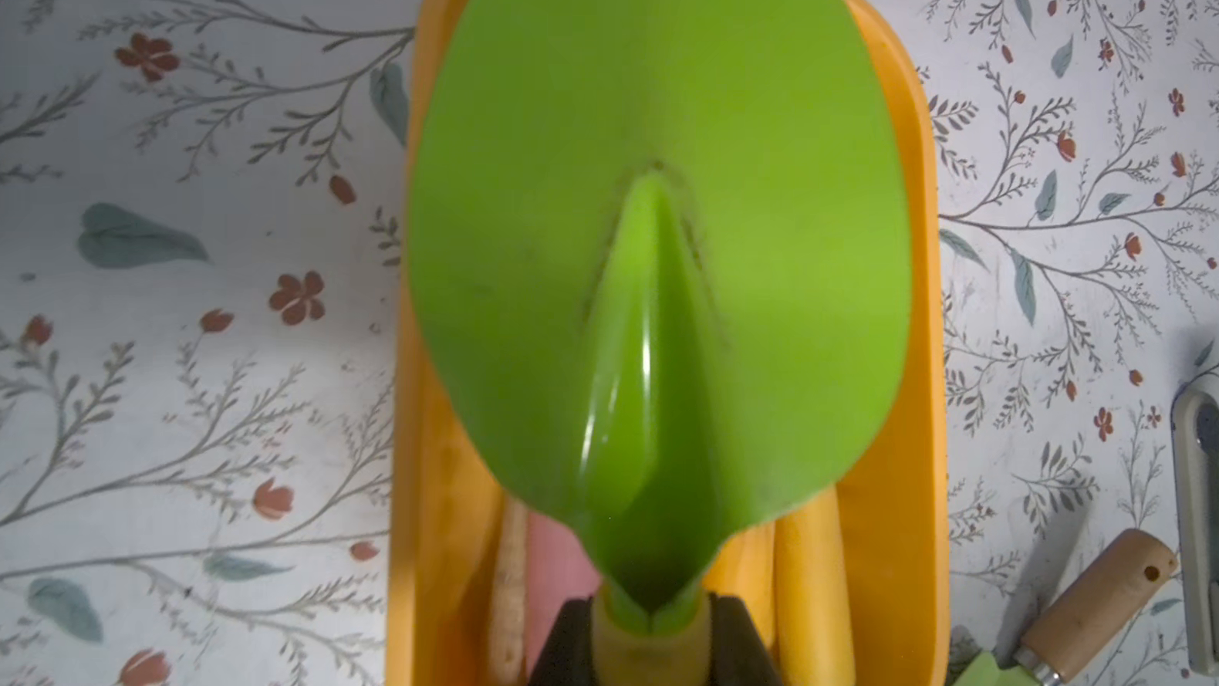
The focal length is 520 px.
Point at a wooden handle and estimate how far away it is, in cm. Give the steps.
Pixel: (1122, 579)
Edge pixels: (1044, 662), (1159, 540)
Apparent size = √((1159 − 1044)² + (662 − 540)²) = 168 px
Real size ≈ 7.8 cm
Distance = focal length × real size ÷ apparent size = 520 × 7.8 ÷ 168 = 24.1 cm
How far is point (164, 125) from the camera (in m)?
0.160
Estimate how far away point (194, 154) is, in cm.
16.2
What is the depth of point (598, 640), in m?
0.077
